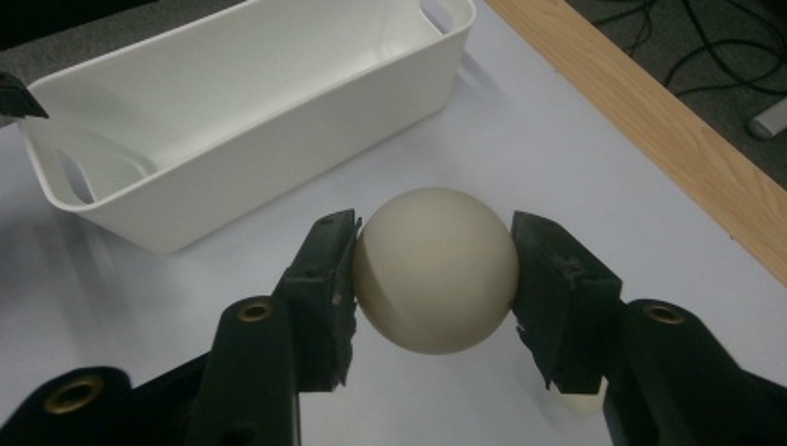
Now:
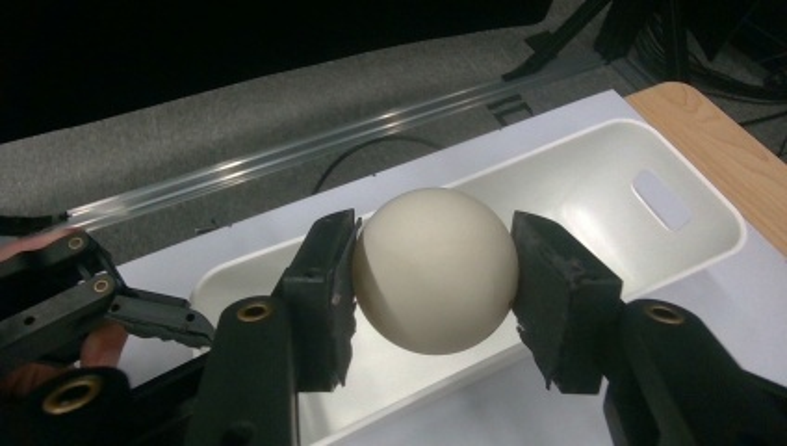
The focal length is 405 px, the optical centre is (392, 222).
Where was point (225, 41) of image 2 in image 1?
out of view
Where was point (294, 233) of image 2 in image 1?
[144, 94]
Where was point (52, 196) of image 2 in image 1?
out of view
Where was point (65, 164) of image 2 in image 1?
out of view
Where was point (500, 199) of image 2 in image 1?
[311, 28]
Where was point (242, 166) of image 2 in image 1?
hidden
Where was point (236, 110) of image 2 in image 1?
[116, 50]
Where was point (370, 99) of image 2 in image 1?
hidden
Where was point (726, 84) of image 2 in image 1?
out of view
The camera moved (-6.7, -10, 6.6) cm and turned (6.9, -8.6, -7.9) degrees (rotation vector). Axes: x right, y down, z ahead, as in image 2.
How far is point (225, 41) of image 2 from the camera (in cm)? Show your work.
In image 1: out of view, so can't triangulate
Depth ≈ 106.7 cm
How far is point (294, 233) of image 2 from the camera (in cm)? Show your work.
In image 1: (144, 94)
Lens distortion: small
With the camera's turn undone = (144, 94) rotated by (-6.9, 8.6, 7.9) degrees = (242, 128)
Disparity in y = 128 - 233 = -105 px
Pixels from centre = 128 - 222 = -94 px
Depth = (focal length · move down - pixels from centre · move ahead) / disparity = (405 · (-10) - (-94) · 6.6) / (-105) = (-4050 - (-620.4)) / (-105) = -3429.6 / (-105) = 32.7 cm
